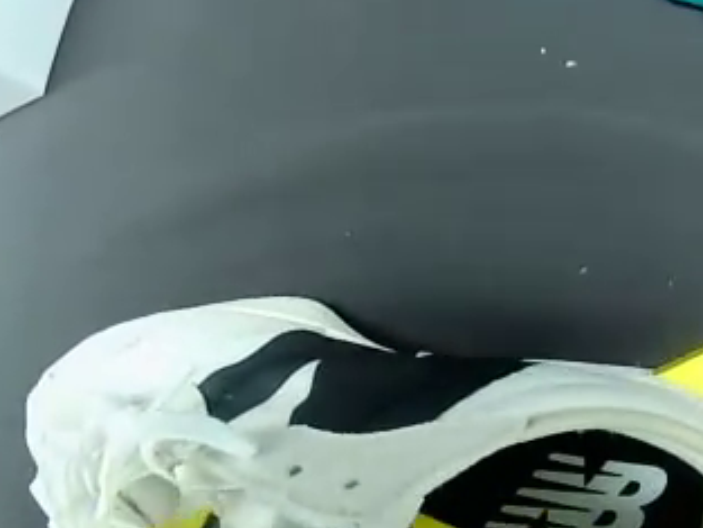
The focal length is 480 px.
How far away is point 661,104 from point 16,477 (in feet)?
1.42

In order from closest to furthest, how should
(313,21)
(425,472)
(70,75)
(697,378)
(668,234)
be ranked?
(425,472) → (697,378) → (668,234) → (313,21) → (70,75)

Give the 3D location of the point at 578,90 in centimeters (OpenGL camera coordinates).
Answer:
(10.3, 8.2, -18.8)

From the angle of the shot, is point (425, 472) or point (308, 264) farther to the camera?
point (308, 264)

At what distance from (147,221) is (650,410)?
9.18 inches

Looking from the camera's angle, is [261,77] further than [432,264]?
Yes

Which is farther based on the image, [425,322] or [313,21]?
[313,21]

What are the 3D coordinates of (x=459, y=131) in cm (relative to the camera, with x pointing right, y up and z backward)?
(4.7, 5.9, -19.9)

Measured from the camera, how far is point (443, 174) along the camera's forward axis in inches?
7.76

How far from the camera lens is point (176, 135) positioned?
9.32 inches

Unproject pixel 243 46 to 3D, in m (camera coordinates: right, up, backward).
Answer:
(-0.055, 0.121, -0.236)

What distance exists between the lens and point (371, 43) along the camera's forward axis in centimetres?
21.7

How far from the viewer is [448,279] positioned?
190 millimetres

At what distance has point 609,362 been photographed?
0.17 meters

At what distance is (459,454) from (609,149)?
0.508 ft

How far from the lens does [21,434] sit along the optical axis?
23.9 centimetres

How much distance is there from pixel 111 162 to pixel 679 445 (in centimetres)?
28.9

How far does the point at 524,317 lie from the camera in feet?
0.59

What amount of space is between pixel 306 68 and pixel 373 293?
0.12 meters

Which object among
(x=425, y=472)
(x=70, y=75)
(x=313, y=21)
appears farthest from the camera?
(x=70, y=75)

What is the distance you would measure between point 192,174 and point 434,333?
142 millimetres

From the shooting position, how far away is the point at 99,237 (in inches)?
9.45

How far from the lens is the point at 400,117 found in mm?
206
